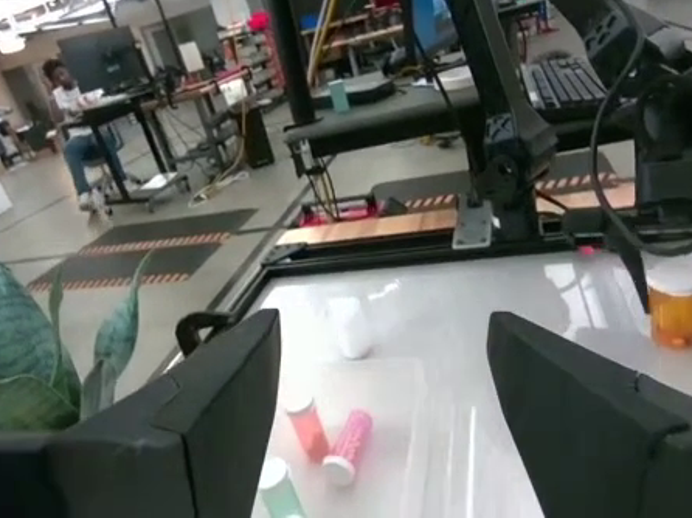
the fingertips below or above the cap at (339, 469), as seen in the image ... Above.
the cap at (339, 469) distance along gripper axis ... 8.4 inches.
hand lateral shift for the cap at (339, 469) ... 0.5 inches left.
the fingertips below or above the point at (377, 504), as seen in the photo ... Above.
